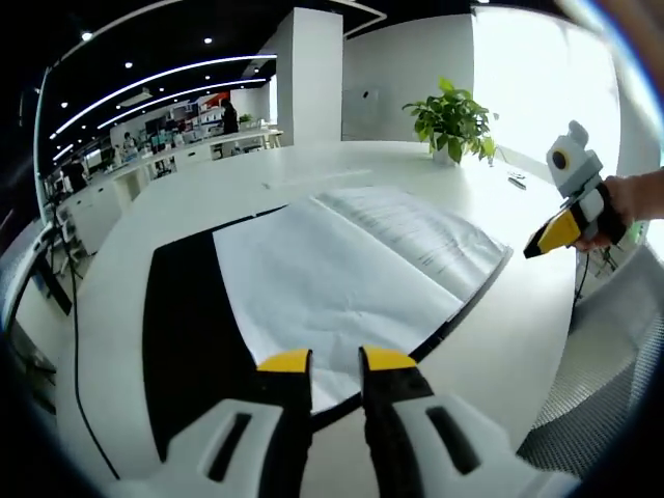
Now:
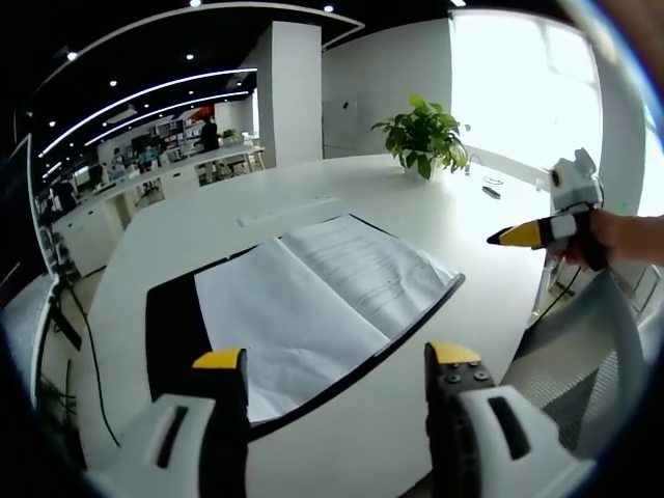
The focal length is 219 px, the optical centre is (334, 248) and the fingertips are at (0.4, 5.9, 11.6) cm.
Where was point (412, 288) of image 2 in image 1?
[471, 252]
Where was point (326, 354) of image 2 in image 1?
[395, 318]
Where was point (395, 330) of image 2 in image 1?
[465, 292]
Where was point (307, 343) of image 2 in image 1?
[368, 305]
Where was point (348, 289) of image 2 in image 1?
[405, 248]
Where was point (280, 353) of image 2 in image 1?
[331, 317]
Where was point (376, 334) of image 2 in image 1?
[447, 296]
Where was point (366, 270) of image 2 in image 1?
[420, 231]
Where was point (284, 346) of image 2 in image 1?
[337, 308]
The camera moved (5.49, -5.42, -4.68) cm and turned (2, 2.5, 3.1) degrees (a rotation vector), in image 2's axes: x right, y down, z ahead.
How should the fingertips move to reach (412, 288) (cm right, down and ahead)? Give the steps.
Same point in image 1: (471, 252)
Lens distortion: too large to triangulate
Depth ≈ 29.9 cm
Right of the camera ≈ 11.3 cm
Down from the camera ≈ 5.8 cm
From the fingertips = (right, down, depth) - fingertips = (11.3, 5.8, 29.9) - (0.4, 5.9, 11.6) = (10.9, -0.1, 18.3) cm
Between the fingers? no
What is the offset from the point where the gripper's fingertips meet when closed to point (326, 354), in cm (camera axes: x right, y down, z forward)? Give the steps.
Same point in image 1: (395, 318)
Lens distortion: small
With the camera's turn undone = (395, 318) rotated by (-2, -2.5, -3.1) degrees = (389, 322)
Disparity in x = 389 - 326 = 63 px
Pixels from centre = 389 - 334 = 55 px
Depth = (focal length * move right - pixels from centre * move ahead) / disparity = (219 * 5.49 - 55 * (-4.68)) / 63 = (1202.31 - (-257.4)) / 63 = 1459.71 / 63 = 23.2 cm
Right of the camera ≈ -1.0 cm
Down from the camera ≈ 12.2 cm
From the fingertips = (right, down, depth) - fingertips = (-1.0, 12.2, 23.2) - (0.4, 5.9, 11.6) = (-1.4, 6.3, 11.6) cm
Between the fingers? no
